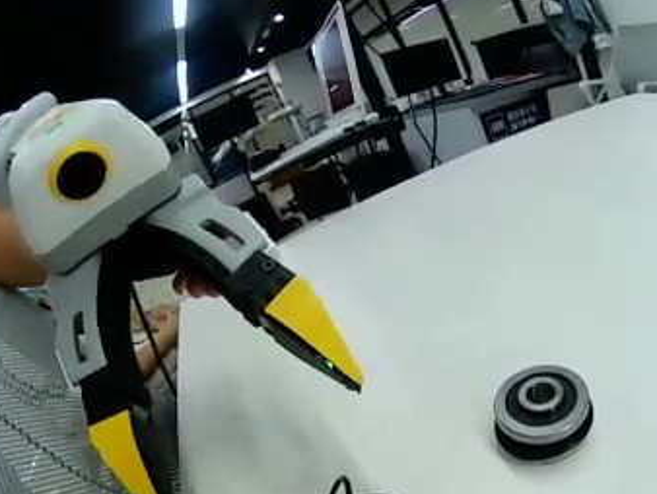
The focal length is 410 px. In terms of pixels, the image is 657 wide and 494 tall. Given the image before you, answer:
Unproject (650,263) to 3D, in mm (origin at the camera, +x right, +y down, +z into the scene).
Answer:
(214, -2, 215)

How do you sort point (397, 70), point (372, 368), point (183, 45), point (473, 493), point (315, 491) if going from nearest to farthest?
point (473, 493)
point (315, 491)
point (372, 368)
point (397, 70)
point (183, 45)

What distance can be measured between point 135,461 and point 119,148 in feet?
0.41

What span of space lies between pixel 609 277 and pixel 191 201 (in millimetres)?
252

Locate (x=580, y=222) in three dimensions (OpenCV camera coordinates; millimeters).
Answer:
(214, -31, 308)

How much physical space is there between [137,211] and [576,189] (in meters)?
0.40

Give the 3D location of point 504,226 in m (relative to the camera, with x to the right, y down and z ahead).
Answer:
(0.163, -0.025, 0.361)

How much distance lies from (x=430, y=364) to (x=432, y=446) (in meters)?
0.06

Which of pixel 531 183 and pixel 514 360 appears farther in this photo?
pixel 531 183

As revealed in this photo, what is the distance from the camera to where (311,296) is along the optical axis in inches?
6.36

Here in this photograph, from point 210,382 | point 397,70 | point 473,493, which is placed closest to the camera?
point 473,493

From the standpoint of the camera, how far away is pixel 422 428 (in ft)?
0.59

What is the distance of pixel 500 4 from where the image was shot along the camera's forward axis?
2.78m

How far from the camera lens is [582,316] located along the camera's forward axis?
8.02 inches

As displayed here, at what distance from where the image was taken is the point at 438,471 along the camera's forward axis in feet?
0.50

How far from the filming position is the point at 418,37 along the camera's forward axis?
3.78 meters

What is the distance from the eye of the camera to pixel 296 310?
0.16 meters

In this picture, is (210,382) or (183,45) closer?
(210,382)

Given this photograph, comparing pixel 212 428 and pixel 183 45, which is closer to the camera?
pixel 212 428

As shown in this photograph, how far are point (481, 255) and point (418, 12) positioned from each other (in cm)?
415.7

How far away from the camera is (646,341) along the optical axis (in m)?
0.16

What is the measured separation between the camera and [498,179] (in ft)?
1.63

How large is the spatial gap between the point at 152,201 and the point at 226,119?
3420mm
